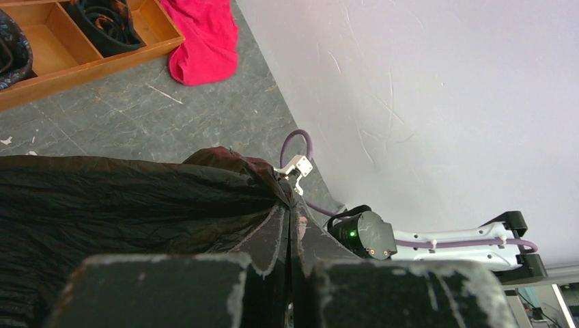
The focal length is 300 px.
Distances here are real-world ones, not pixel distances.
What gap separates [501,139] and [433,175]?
16.3 cm

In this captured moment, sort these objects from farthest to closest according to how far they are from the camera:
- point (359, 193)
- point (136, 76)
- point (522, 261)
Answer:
point (359, 193) → point (136, 76) → point (522, 261)

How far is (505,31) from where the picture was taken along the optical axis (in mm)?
584

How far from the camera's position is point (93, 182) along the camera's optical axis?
259 mm

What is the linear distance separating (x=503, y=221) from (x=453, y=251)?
0.098 meters

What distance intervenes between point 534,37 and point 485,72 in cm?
9.6

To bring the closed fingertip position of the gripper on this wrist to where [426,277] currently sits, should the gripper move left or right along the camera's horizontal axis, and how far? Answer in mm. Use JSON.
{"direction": "right", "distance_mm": 16}

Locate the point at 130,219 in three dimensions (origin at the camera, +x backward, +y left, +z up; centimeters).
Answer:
(-26.3, 14.7, -4.8)

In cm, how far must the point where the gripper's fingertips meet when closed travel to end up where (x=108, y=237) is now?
21.7

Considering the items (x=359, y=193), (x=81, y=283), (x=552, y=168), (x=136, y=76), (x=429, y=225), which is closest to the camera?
(x=81, y=283)

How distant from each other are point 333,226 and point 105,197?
242mm

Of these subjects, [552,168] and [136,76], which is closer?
[136,76]

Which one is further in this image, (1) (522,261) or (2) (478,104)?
(2) (478,104)

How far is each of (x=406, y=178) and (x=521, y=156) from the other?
0.244 m

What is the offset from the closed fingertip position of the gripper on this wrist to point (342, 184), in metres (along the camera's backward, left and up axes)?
(-0.699, -0.140, -0.039)

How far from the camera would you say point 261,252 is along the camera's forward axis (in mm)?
79

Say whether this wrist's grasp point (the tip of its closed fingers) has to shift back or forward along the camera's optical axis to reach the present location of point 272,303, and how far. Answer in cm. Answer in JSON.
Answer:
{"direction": "back", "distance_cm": 9.9}

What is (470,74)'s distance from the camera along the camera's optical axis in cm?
63.2

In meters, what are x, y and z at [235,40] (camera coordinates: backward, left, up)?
(-0.699, 0.141, 0.295)

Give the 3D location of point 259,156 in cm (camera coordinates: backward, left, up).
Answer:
(-65.2, 7.6, 1.9)

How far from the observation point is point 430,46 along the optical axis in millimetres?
654

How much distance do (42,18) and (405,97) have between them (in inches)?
26.72

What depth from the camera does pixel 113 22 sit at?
43.2 centimetres

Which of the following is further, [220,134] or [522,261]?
[220,134]

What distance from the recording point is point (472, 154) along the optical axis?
671mm

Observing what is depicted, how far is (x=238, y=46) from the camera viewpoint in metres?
0.740

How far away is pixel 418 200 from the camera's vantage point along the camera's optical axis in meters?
0.760
